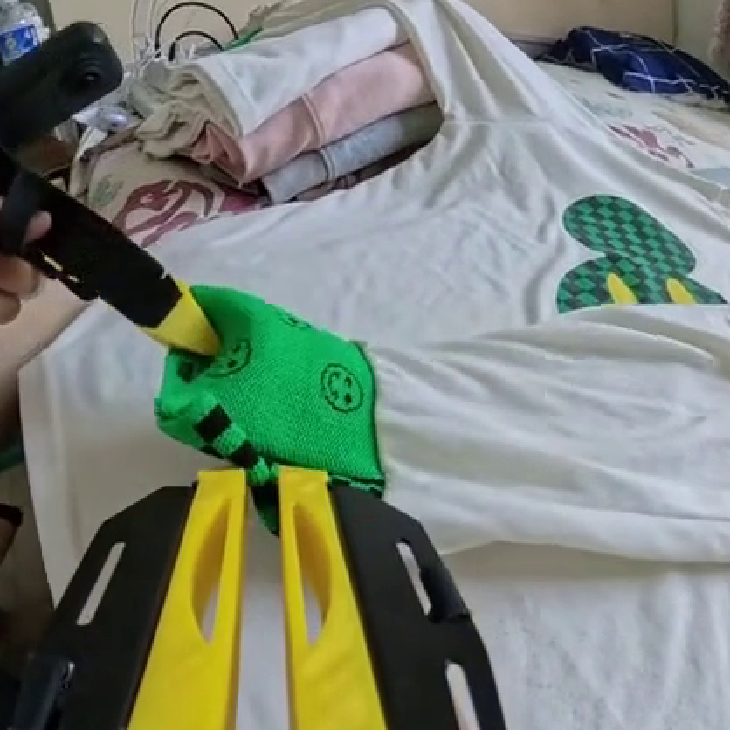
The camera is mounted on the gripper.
Estimate depth: point (615, 194). Answer in metres. Roughly is fine. Tell me briefly.
Answer:
0.65 m.
So which is further, point (517, 650) or point (56, 426)? Tell me briefly.
Answer:
Point (56, 426) is the farther one.
Of point (287, 165) and point (426, 320), which is a longer way from the camera? Tell me briefly.
Answer:
I think point (287, 165).
Point (332, 175) or point (170, 716): which one is nearer the camera? Tell me briefly.
Answer:
Point (170, 716) is closer.
Between point (615, 194) and point (287, 165), what's the distance (metres)? Roughly is fine. Tell me briefly.
Answer:
Around 0.45 m.
